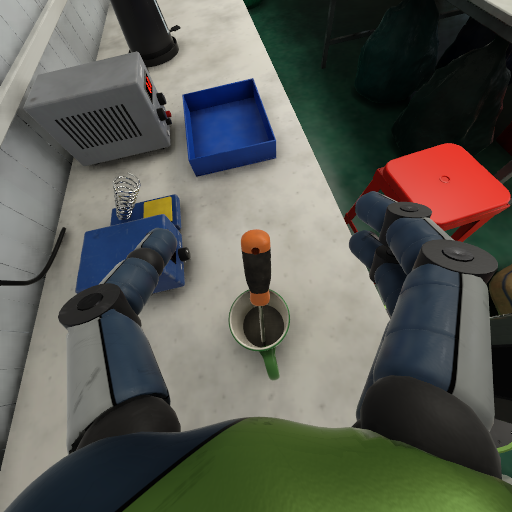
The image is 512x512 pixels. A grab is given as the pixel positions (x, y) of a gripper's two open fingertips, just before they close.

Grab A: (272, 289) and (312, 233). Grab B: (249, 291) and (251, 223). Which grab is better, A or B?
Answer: B

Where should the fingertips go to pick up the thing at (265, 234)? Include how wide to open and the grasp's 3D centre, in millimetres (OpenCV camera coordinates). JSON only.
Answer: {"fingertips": [[241, 282], [269, 228]], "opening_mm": 74, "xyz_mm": [0, -2, 246]}

